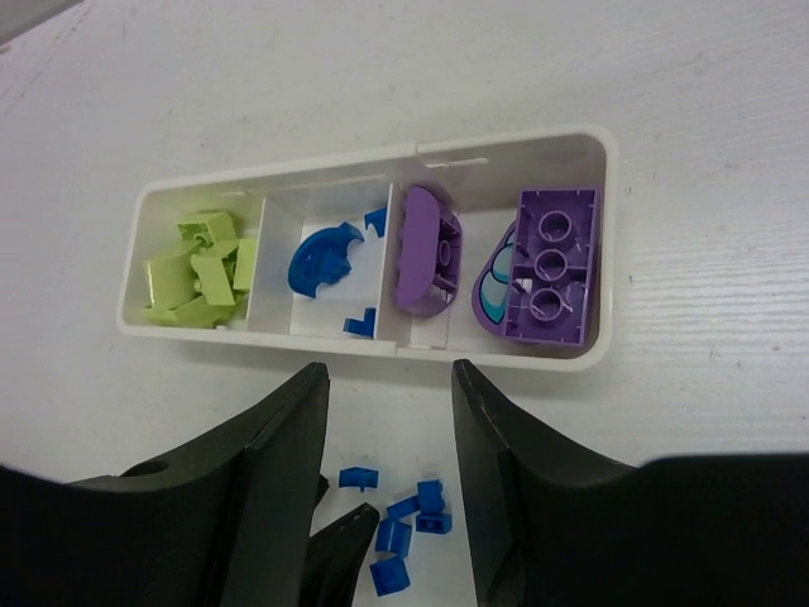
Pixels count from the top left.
How far is the white tray at (285, 201) laterally from where the fingertips are in cm? Roughly is fine.
7 centimeters to the left

How much does the wrist need to advance for the fingertips to be even with the white tray at (285, 201) in cm? Roughly is fine.
roughly 16 centimeters

How far am I from the small blue lego at (388, 574), measured at the fingertips in cm? Roughly is fine.
roughly 16 centimeters

